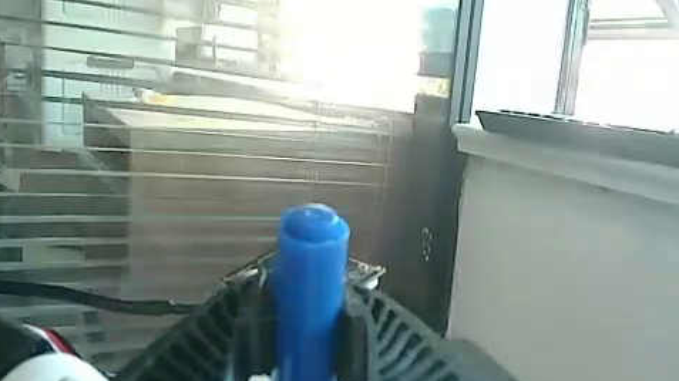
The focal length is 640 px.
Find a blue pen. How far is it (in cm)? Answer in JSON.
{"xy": [312, 259], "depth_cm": 11.1}
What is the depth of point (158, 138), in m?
0.658
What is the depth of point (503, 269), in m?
0.752
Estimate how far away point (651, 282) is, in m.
0.575
